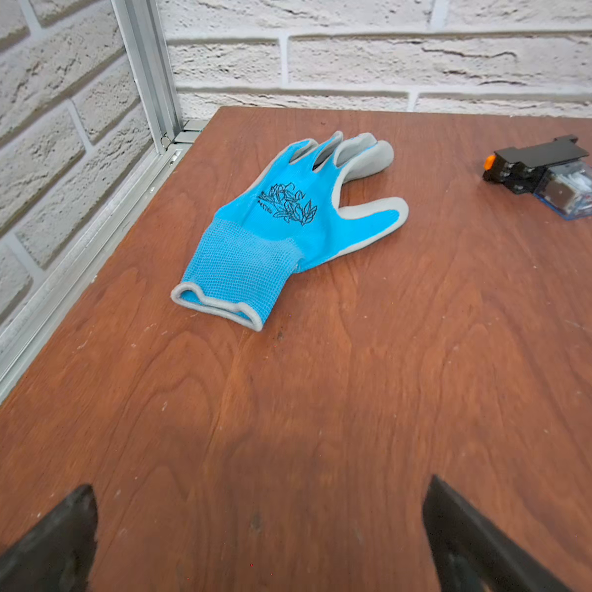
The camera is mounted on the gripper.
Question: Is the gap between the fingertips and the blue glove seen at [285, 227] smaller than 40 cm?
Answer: yes

